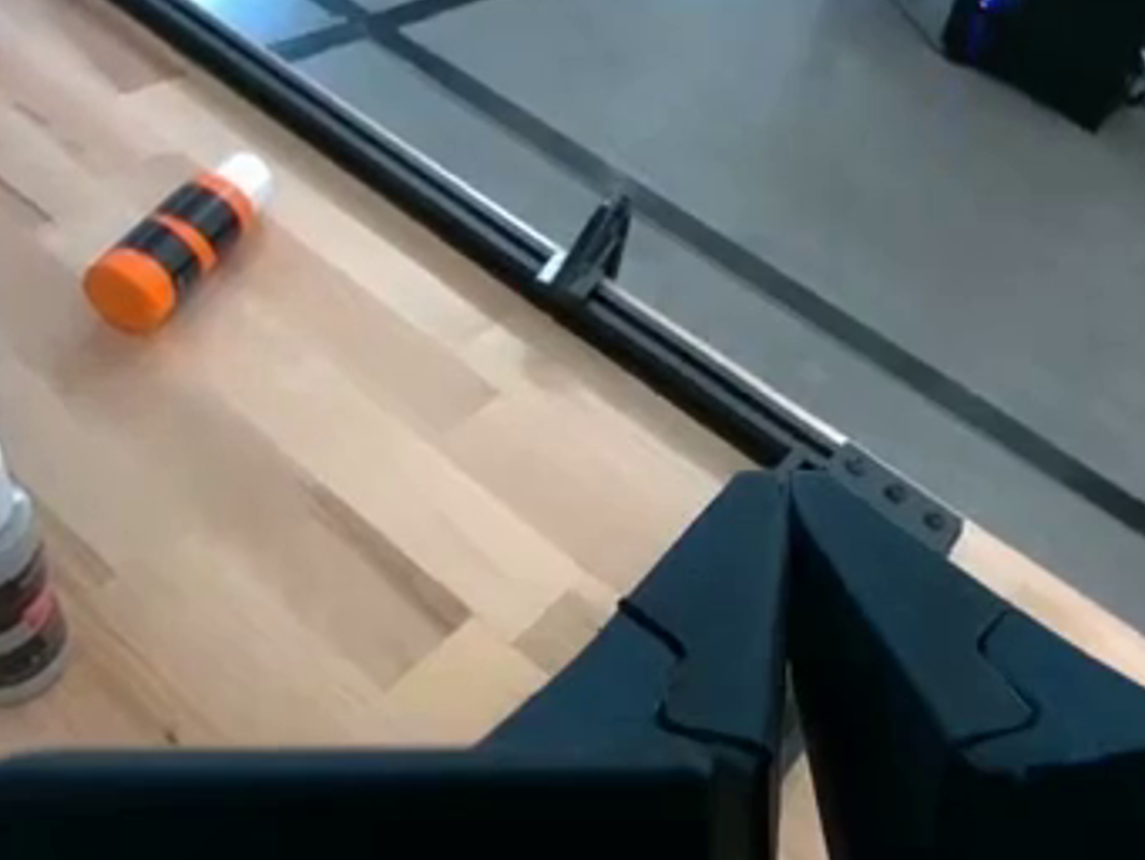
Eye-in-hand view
Question: What's the grasp width for the orange-and-black bottle?
Answer: 1.3 in.

Question: From where this photo was taken, how far away is the orange-and-black bottle?
Answer: 17.4 in.

